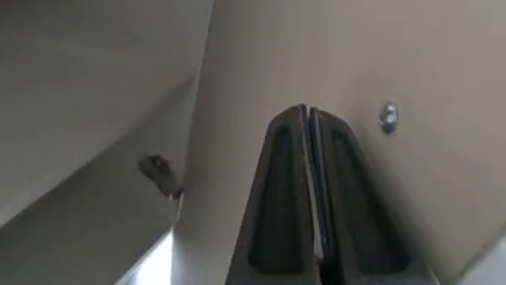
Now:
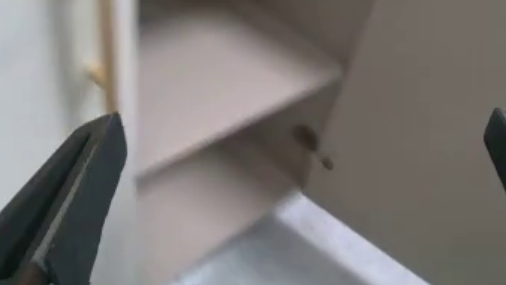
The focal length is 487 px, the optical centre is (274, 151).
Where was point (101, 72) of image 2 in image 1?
out of view
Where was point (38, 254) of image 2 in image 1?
on the gripper
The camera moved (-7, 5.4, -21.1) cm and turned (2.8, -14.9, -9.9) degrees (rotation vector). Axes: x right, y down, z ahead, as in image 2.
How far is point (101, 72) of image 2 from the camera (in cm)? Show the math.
Match in image 1: out of view, so can't triangulate
Depth ≈ 35.8 cm
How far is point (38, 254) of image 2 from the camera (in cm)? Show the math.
Match in image 1: it moves with the camera, so can't triangulate
Depth ≈ 8.2 cm
